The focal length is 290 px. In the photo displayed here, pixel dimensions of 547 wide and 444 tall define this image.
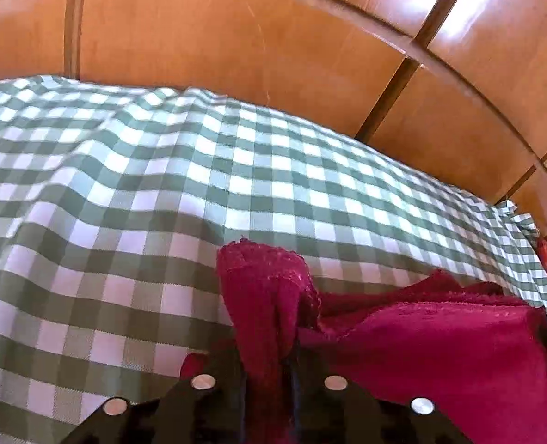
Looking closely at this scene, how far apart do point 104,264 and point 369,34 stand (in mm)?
341

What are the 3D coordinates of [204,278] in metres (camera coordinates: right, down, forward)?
(-0.035, 0.028, 0.140)

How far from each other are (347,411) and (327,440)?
1.0cm

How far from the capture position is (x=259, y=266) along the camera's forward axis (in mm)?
93

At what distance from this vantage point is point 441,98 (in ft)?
1.055

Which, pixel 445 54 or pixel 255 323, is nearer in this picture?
pixel 255 323

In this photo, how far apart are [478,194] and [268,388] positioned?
1.902 feet

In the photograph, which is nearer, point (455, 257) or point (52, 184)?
point (52, 184)

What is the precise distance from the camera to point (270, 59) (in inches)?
11.42

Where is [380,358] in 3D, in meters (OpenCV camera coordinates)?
(0.056, 0.067, 0.125)

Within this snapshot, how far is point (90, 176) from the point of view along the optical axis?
0.487 feet

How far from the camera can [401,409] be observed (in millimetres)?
64

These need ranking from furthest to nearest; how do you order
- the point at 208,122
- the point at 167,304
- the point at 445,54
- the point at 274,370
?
the point at 445,54
the point at 208,122
the point at 167,304
the point at 274,370

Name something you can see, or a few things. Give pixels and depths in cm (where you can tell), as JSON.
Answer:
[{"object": "dark red cloth", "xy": [448, 357]}, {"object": "green-and-white checked bedsheet", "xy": [78, 228], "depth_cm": 13.0}]

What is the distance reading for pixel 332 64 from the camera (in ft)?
0.974

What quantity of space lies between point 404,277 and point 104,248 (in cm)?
19.6

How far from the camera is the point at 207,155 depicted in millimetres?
197

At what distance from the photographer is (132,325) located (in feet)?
0.368
